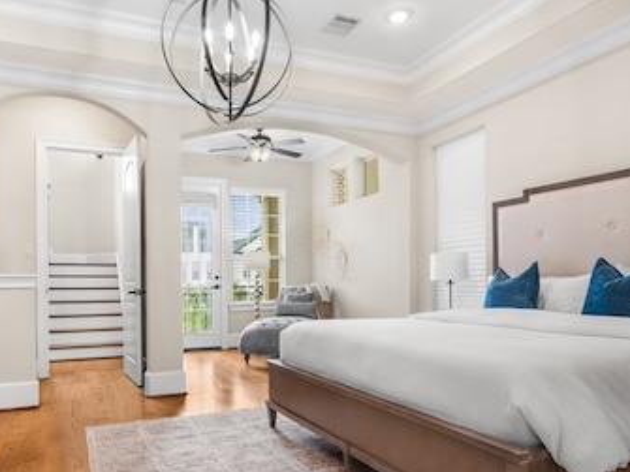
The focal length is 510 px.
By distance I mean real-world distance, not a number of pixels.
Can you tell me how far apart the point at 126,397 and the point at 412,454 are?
3.02 m

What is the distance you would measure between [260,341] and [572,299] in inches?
133

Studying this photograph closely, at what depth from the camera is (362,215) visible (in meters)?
6.92

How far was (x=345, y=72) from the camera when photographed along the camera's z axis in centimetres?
479

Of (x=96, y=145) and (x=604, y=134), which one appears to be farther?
(x=96, y=145)

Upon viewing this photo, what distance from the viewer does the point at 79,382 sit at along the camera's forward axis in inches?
191

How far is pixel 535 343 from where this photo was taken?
221 cm

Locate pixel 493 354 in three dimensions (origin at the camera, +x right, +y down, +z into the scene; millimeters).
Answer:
(658, 447, 1915)

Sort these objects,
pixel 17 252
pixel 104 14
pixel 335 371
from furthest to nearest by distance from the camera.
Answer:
1. pixel 17 252
2. pixel 104 14
3. pixel 335 371

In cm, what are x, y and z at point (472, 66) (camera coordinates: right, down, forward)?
(124, -133, 430)

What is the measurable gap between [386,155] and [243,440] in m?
3.58

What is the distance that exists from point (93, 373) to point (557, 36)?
207 inches

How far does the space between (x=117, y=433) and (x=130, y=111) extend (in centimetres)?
264

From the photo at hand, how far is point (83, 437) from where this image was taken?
10.2ft

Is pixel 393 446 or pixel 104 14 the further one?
pixel 104 14

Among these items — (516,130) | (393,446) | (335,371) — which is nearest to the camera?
(393,446)

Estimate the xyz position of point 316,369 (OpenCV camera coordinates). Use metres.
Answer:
(0.00, 0.75, 2.79)

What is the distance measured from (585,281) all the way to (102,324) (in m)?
5.67

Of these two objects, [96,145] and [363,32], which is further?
[96,145]

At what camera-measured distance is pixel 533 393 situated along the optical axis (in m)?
1.61

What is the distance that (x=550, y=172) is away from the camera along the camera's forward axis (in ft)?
13.6

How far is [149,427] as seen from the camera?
3.29 m

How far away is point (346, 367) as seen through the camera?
98.7 inches
